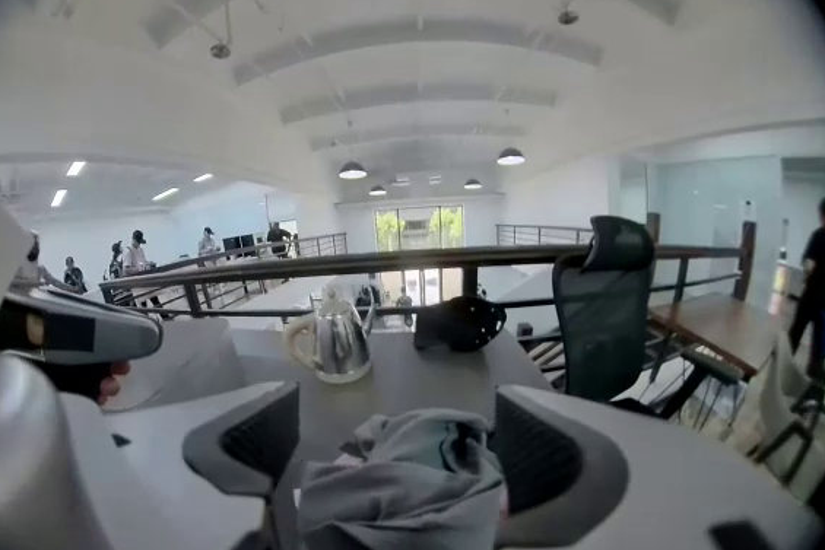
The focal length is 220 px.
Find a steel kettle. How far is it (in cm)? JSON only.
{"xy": [340, 356], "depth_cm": 50.1}
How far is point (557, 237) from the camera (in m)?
4.331
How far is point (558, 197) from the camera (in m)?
4.128
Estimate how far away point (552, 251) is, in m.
0.736
